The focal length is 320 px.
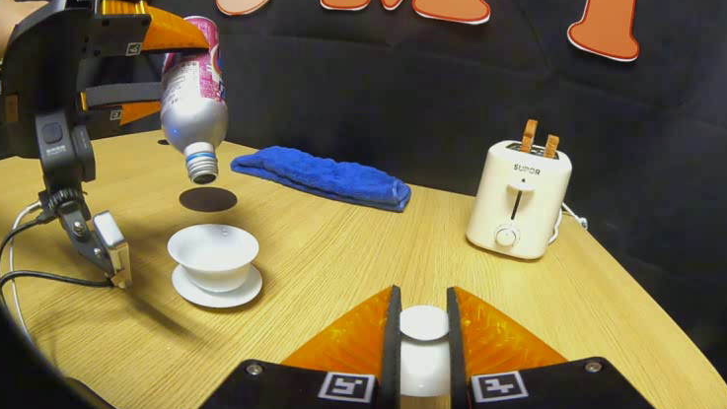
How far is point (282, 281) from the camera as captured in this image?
34.0cm

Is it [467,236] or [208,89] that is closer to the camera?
[208,89]

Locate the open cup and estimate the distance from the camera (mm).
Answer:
[214, 255], 282 mm

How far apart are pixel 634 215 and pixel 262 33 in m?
0.996

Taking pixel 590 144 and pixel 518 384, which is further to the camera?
pixel 590 144

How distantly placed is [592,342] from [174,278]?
42.6 cm

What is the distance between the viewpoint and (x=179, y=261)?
0.243 meters

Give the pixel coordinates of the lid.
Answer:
[424,327]

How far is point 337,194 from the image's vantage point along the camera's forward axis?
1.918 ft

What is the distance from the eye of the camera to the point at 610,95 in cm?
42.2

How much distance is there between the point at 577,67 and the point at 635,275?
57.6 cm

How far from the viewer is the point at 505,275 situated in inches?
14.88

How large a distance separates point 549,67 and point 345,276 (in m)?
0.527

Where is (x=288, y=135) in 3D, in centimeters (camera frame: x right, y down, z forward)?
(-18.6, -18.2, 73.5)

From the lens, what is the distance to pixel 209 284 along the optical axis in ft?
0.850

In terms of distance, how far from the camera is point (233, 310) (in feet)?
0.900

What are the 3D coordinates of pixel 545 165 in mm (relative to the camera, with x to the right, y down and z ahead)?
(230, -51, 351)

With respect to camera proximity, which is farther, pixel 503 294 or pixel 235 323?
pixel 503 294

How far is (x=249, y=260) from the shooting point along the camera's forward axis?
0.885 feet
